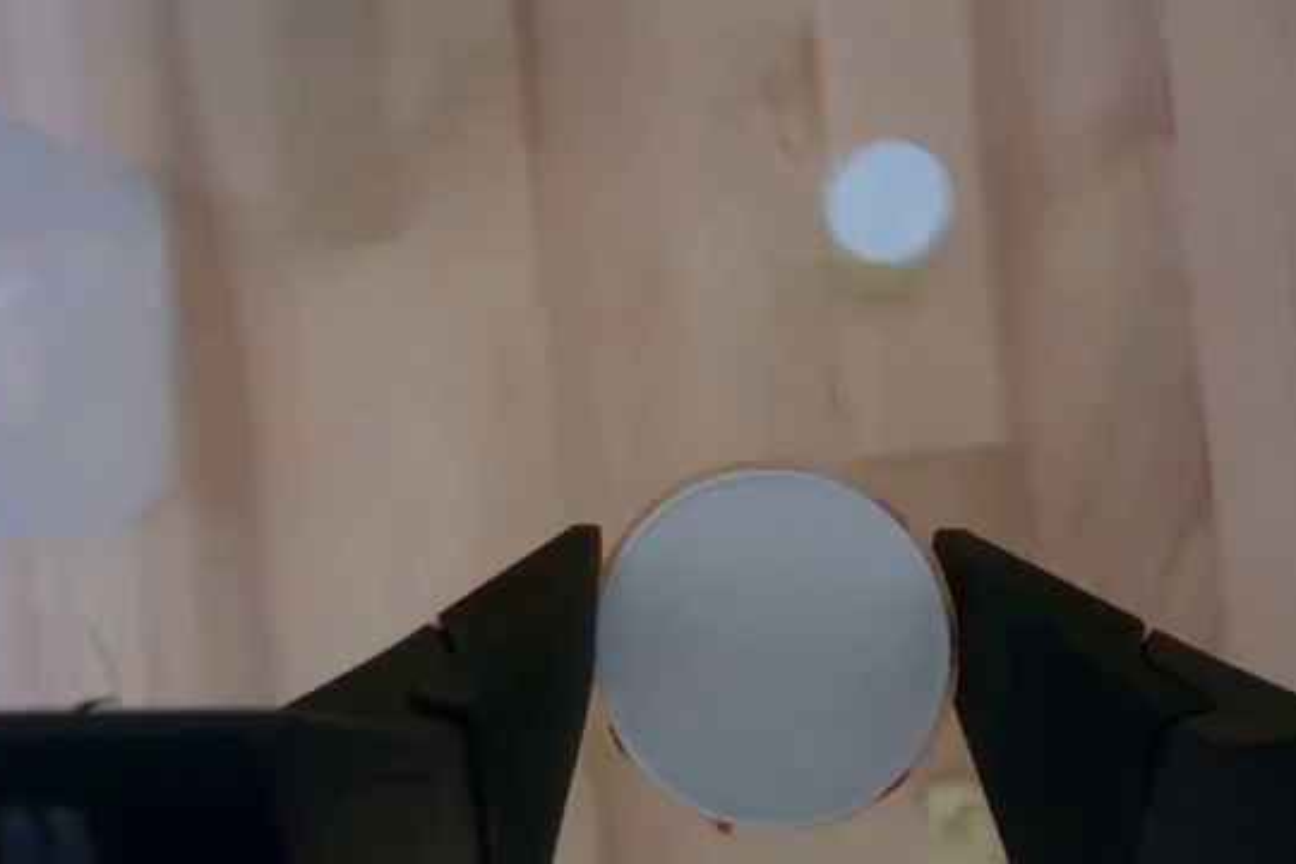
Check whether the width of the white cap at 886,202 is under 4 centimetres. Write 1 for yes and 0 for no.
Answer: 1
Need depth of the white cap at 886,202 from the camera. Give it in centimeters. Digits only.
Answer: 16.7
